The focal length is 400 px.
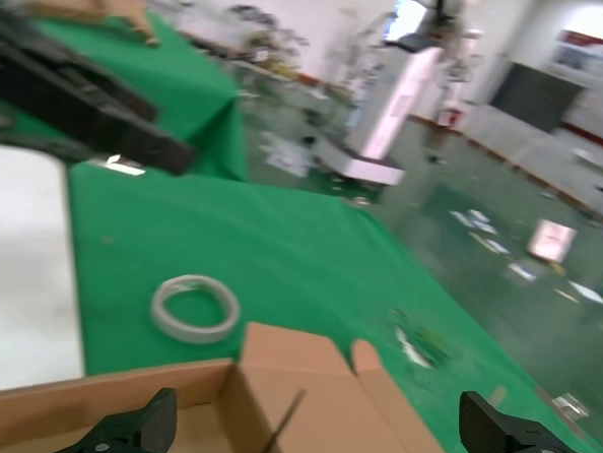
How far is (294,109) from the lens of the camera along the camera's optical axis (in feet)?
15.385

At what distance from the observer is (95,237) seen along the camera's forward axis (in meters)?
0.468

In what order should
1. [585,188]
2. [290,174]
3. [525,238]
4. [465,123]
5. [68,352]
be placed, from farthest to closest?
[465,123]
[585,188]
[525,238]
[290,174]
[68,352]

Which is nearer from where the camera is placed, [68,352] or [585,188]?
[68,352]

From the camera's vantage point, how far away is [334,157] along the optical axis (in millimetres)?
3122

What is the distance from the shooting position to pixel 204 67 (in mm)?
1446

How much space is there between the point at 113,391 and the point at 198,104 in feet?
3.753

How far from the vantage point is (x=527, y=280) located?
9.678 ft

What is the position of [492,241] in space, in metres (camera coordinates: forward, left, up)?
(3.370, -1.614, -0.125)

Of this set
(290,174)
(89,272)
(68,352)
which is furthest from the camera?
(290,174)

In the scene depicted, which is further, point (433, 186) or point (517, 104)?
point (517, 104)

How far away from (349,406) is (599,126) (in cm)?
590.1

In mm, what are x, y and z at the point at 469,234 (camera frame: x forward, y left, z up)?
(3300, -1387, -63)

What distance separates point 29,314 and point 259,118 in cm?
371.2

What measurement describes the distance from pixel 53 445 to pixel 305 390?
19.5 cm

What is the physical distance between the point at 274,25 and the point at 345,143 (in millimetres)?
2660

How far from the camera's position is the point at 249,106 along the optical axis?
4135 mm

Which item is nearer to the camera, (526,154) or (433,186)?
(433,186)

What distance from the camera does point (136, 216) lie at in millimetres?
533

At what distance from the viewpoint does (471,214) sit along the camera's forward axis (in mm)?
3779

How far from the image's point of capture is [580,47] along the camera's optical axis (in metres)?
5.043

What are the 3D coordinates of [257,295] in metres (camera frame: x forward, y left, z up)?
(0.501, 0.056, -0.086)

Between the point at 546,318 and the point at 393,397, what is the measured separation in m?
2.600
